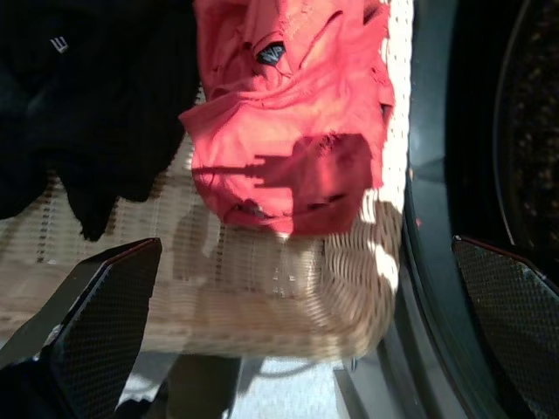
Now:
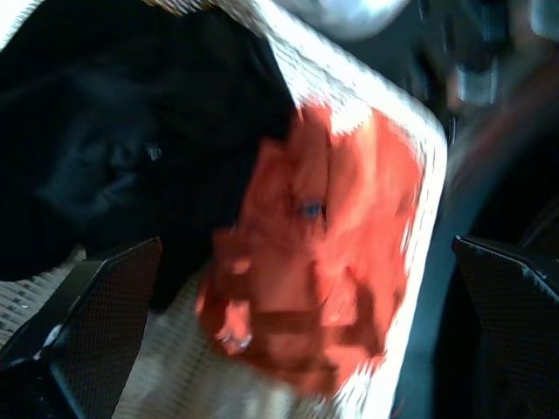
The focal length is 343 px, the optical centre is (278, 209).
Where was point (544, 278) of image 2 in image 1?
on the gripper
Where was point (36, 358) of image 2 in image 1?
on the gripper
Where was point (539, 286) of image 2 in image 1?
on the gripper
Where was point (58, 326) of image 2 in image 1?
on the gripper
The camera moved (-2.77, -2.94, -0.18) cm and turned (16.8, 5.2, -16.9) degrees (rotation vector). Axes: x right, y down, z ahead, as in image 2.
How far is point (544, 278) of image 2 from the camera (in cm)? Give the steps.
In image 1: it moves with the camera, so can't triangulate
Depth ≈ 6.8 cm
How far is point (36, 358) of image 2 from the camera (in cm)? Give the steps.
In image 1: it moves with the camera, so can't triangulate
Depth ≈ 5.7 cm
